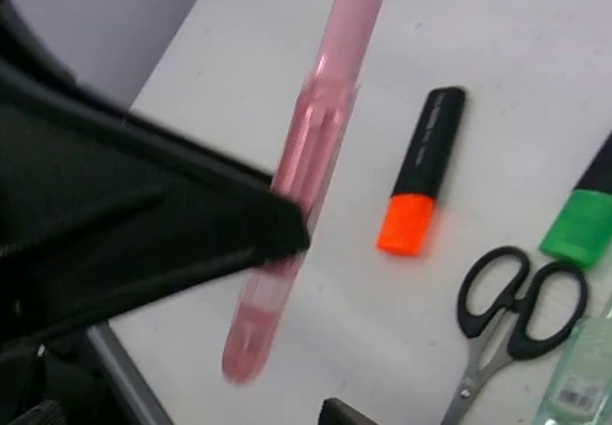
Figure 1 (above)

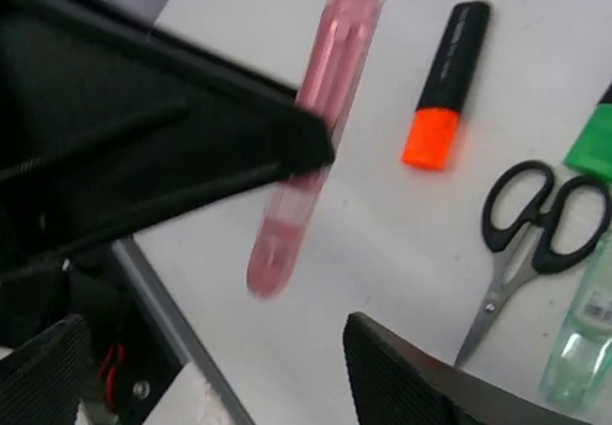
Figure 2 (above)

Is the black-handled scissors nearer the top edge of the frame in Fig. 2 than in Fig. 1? yes
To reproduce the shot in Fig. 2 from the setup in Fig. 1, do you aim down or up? down
